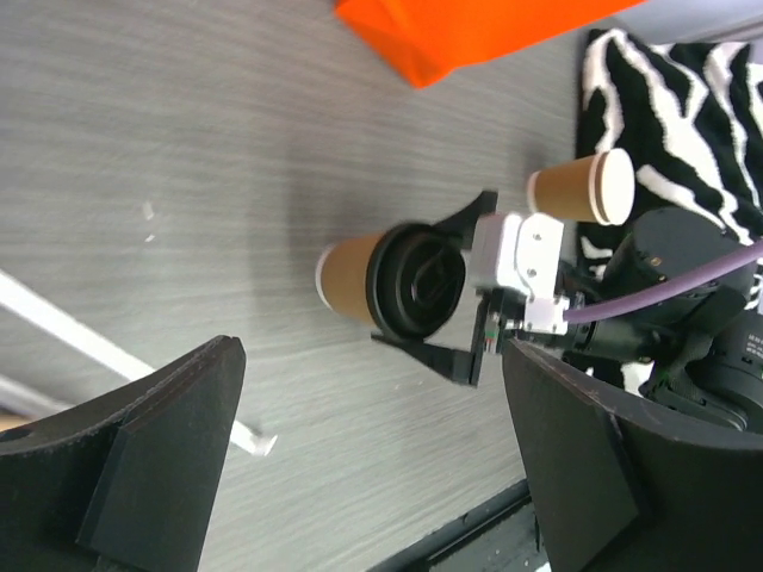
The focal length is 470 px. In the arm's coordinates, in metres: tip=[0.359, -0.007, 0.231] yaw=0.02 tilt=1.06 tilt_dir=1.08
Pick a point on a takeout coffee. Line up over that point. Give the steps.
Takeout coffee: at (358, 278)
Spot straight below the gripper: (160, 311)
Error right in the image ≈ 0.109 m
Error up in the image ≈ 0.023 m
Image right, in the arm's axes = (cos(yaw), sin(yaw)) = (cos(0.02), sin(0.02)) = (1.000, 0.020)
Image up, in the arm's axes = (-sin(yaw), cos(yaw)) = (-0.020, 1.000)
Move = error right × image right + error up × image up = 0.109 × (1.000, 0.020) + 0.023 × (-0.020, 1.000) = (0.109, 0.025) m
Goal = tip + move = (0.359, -0.007) + (0.109, 0.025) = (0.468, 0.018) m
Length of the move = √(0.109² + 0.025²) = 0.112 m
Lined up before the move (within 0.02 m)? 0.112 ≥ 0.02, so no
